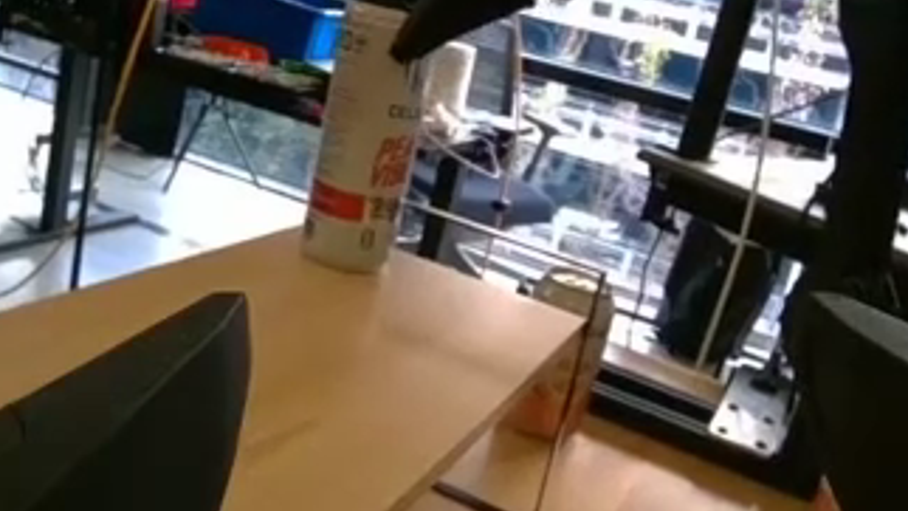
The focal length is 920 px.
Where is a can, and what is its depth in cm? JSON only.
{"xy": [362, 142], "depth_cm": 51.2}
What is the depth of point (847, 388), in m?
0.095
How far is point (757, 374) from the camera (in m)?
0.856
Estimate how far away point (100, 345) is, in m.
0.382
